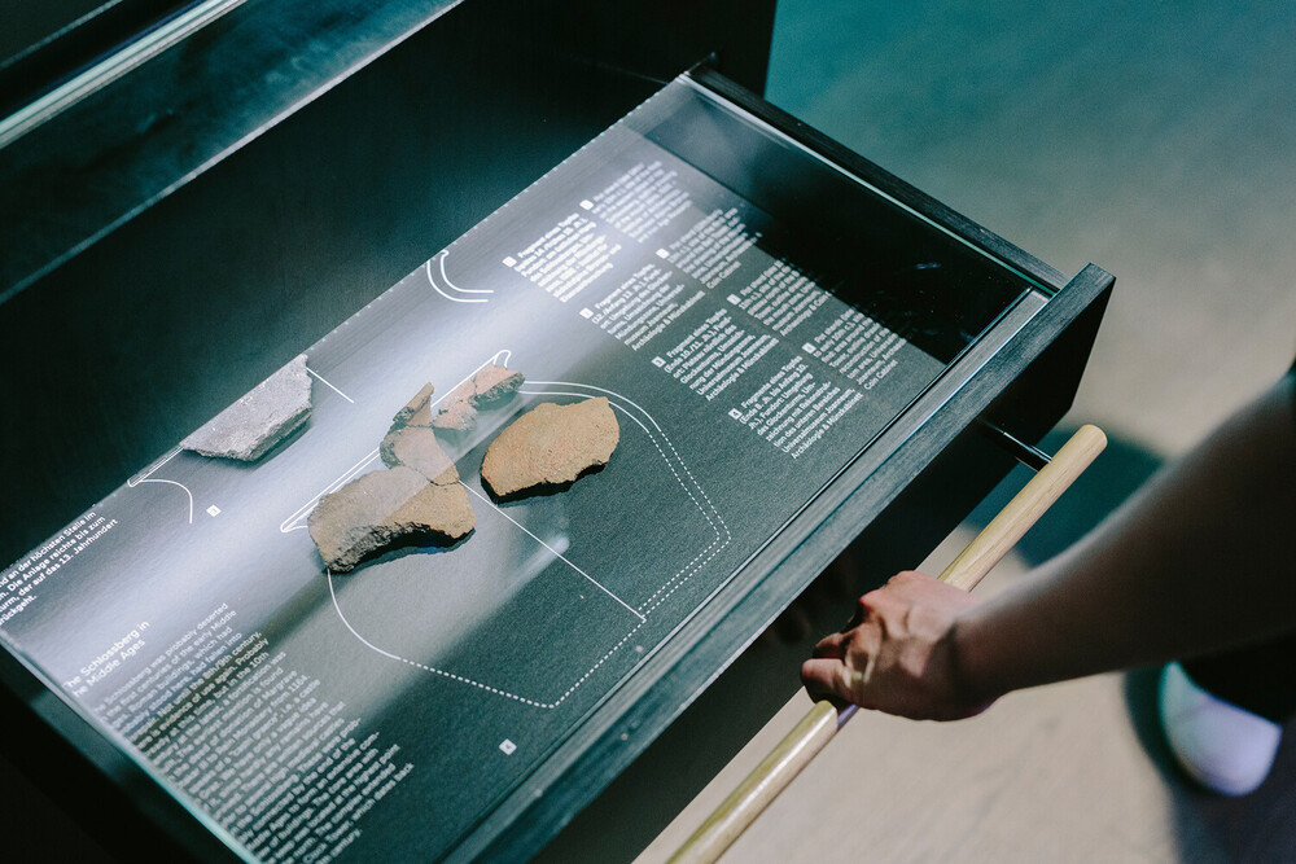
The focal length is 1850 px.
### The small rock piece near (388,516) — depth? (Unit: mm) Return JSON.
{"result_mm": 1009}

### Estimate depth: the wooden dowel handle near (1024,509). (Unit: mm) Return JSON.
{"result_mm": 1013}

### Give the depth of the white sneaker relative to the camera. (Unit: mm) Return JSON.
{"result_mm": 1211}

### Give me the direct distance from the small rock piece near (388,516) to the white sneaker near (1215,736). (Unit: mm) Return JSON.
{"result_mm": 573}

